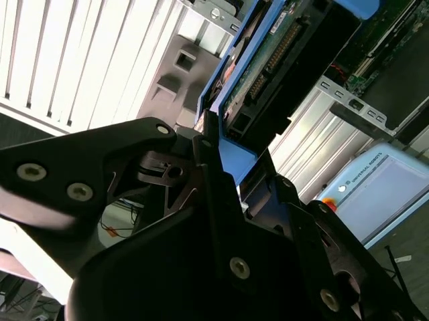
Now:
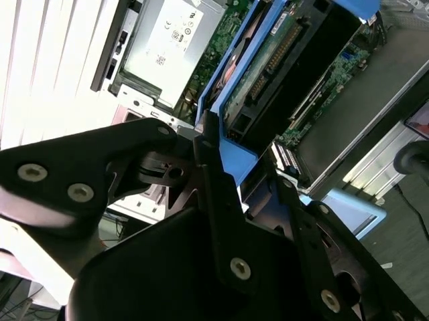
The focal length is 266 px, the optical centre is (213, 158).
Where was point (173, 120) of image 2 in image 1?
hidden
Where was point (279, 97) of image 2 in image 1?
moved
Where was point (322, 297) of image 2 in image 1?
on the gripper
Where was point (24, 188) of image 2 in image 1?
on the gripper
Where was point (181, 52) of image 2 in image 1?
out of view
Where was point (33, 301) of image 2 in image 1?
[43, 293]
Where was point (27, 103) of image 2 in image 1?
[63, 47]
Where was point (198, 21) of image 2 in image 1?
out of view
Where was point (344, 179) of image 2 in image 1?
hidden
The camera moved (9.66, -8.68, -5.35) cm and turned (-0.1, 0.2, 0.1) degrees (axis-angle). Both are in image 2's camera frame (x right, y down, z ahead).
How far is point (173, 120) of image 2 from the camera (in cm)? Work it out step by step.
Same point in image 1: hidden, so can't triangulate
Depth by eye ≈ 34.0 cm
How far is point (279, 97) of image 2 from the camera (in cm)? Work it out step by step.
Same point in image 1: it moved, so can't triangulate
Depth by eye ≈ 12.6 cm
